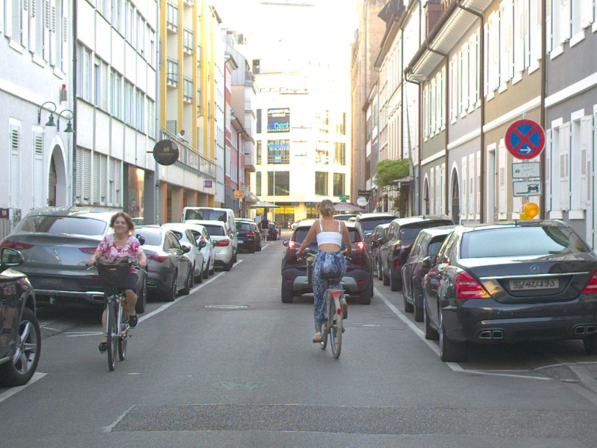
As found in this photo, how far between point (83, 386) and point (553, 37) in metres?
21.7

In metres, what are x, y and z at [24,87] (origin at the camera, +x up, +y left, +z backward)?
(2.81, 5.70, -30.06)

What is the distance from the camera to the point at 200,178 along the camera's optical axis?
245ft

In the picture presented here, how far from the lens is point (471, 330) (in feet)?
48.4

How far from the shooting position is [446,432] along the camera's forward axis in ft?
34.6

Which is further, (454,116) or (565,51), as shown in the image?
(454,116)

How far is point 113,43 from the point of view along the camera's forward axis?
4288 cm

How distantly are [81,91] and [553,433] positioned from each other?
28476mm

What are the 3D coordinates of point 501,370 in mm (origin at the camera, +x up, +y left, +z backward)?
(-1527, -2131, -15107)

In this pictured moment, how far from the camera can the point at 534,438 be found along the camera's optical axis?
10330 mm

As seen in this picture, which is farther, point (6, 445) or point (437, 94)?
point (437, 94)

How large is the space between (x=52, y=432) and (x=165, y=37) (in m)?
49.5

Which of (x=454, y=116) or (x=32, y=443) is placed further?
(x=454, y=116)

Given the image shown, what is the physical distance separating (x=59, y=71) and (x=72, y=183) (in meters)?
3.79

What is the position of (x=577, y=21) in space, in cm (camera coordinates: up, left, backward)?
(412, -573, -2948)

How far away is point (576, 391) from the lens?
1334 cm

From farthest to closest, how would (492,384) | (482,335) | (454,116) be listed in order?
(454,116) → (482,335) → (492,384)

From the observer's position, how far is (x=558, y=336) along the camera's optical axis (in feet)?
48.1

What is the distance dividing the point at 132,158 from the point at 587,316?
34.3 meters

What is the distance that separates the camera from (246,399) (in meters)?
12.2

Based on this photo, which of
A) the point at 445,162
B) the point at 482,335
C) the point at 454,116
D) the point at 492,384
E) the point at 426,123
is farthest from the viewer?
the point at 426,123

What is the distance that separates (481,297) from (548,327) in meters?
0.75

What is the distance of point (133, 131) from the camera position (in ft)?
157
